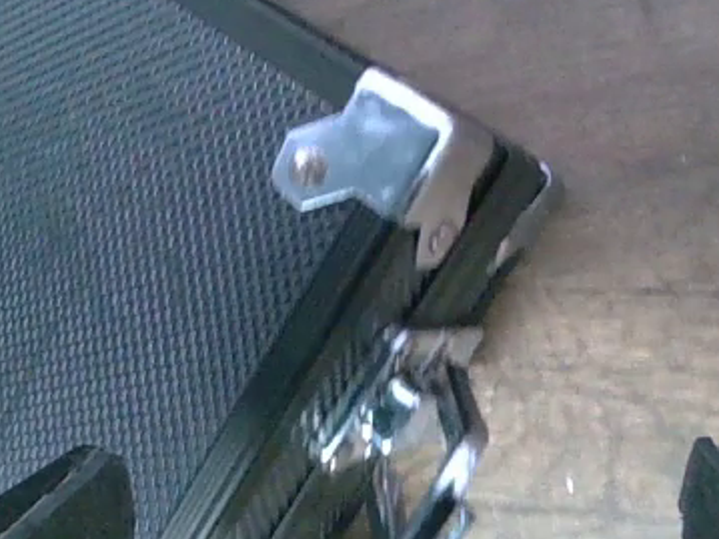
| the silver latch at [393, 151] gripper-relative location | 0.1 in left / 1.4 in up / 1.0 in forward |
